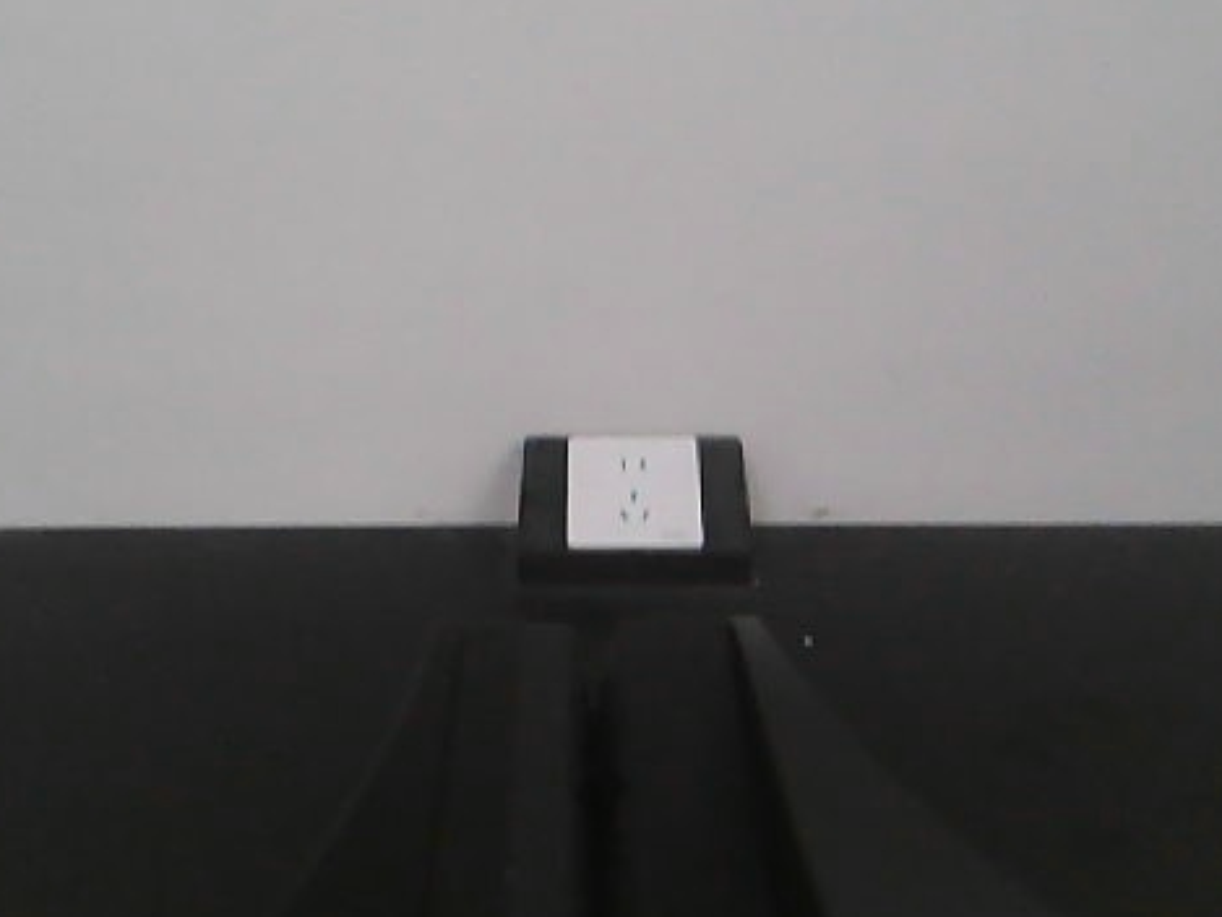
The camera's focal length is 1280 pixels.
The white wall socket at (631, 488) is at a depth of 0.82 meters.
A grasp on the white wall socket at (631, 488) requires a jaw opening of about 0.09 meters.
